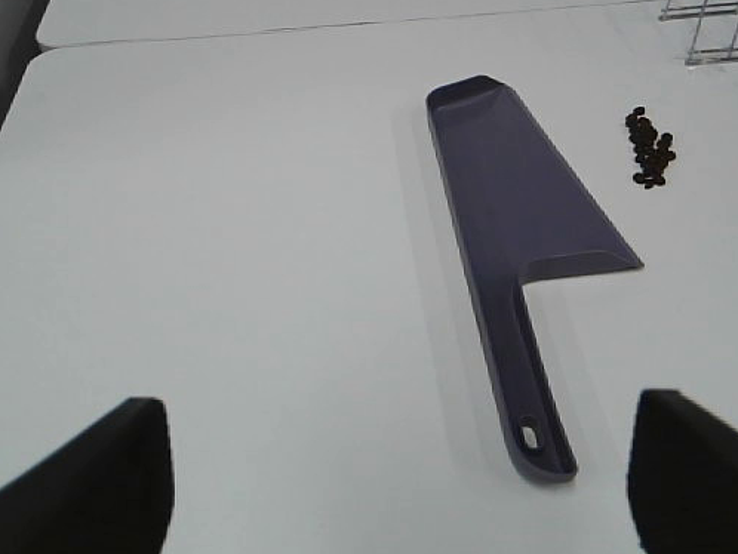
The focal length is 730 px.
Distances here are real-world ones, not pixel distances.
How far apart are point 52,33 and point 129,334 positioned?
382mm

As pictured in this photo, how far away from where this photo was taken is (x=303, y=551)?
36.6 cm

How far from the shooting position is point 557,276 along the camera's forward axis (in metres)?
0.47

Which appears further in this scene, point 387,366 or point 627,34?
point 627,34

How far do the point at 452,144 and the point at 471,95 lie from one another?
62 mm

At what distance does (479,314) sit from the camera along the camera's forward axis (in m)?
0.45

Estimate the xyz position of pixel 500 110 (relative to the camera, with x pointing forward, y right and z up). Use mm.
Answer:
(582, 106, 134)

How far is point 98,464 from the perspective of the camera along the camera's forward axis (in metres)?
0.10

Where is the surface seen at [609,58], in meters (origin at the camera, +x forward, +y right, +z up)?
(0.623, 0.208, 0.189)

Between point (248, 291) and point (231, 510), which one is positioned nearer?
point (231, 510)

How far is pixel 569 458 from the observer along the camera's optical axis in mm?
380

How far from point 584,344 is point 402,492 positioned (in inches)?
5.65

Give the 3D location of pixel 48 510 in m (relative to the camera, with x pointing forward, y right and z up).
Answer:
(0.085, -0.036, -0.026)

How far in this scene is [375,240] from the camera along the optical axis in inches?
19.74

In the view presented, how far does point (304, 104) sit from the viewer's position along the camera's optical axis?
1.985 feet

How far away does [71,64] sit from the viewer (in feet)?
2.17

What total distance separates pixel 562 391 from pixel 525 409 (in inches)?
1.14

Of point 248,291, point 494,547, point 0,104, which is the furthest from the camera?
point 0,104

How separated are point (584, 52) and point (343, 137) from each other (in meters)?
0.23

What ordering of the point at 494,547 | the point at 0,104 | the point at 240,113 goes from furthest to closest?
the point at 0,104
the point at 240,113
the point at 494,547

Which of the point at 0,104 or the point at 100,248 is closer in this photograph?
the point at 100,248

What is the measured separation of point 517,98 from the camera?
0.59m

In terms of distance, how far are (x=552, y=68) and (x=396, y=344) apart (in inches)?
12.28
